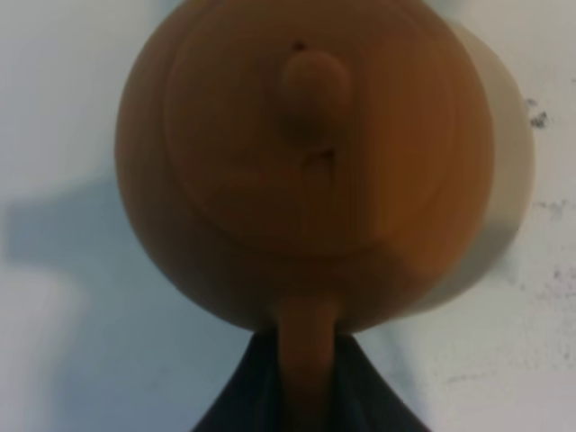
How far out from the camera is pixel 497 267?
0.200 metres

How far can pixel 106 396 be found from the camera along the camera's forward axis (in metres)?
0.207

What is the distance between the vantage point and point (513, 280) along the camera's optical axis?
0.200 metres

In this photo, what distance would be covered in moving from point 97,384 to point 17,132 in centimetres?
10.0

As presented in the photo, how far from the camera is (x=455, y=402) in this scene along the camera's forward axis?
202mm

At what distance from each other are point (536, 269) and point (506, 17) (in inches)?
3.58

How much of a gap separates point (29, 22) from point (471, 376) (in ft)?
0.694

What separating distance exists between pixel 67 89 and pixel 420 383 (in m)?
0.171

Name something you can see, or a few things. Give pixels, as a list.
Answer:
- pot [432, 171]

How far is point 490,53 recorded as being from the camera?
0.197 m

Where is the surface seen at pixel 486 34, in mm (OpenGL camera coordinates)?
(71, 64, -197)

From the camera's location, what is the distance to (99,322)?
20.7cm

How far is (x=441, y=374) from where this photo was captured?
0.203 m

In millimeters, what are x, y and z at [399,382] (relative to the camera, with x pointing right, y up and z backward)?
(41, -62, -203)

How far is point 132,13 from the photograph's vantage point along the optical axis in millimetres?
206
